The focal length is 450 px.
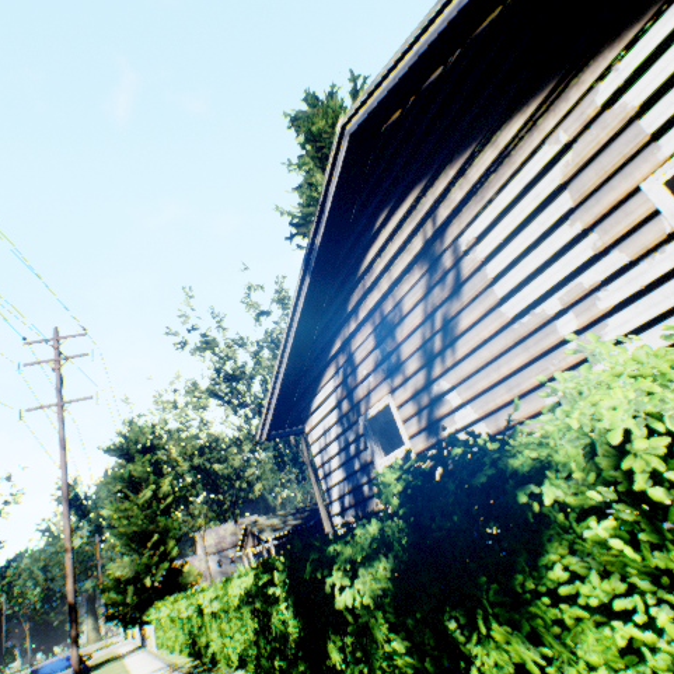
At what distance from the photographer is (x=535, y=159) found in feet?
13.8

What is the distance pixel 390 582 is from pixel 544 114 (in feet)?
14.1

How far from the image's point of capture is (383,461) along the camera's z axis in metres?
6.83

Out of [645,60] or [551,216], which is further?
[551,216]

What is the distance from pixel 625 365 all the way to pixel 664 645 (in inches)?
46.5

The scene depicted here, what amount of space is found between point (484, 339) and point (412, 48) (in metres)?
3.21

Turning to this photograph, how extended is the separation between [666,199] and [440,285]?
2446 mm

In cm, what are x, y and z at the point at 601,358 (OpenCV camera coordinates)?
(133, 10, 228)

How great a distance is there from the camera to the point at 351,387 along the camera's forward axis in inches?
294

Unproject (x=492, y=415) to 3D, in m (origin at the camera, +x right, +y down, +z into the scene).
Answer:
(1.70, 0.85, 4.94)

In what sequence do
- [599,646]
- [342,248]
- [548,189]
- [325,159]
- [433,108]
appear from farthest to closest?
[325,159] > [342,248] > [433,108] > [548,189] > [599,646]

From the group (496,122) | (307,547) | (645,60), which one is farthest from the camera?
(307,547)

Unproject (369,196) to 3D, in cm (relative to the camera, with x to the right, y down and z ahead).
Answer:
(47, -206, 655)

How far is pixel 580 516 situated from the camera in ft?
7.82

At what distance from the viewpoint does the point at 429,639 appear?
3.50m

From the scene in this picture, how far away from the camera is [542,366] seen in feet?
14.3

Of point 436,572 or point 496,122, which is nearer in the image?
point 436,572

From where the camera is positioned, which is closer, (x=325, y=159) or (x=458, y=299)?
(x=458, y=299)

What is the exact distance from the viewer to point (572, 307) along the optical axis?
13.2 feet

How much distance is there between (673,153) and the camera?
3.27 m

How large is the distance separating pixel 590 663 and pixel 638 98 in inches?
148

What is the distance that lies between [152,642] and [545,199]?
31.2 m

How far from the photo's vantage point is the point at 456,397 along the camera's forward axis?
5393 millimetres
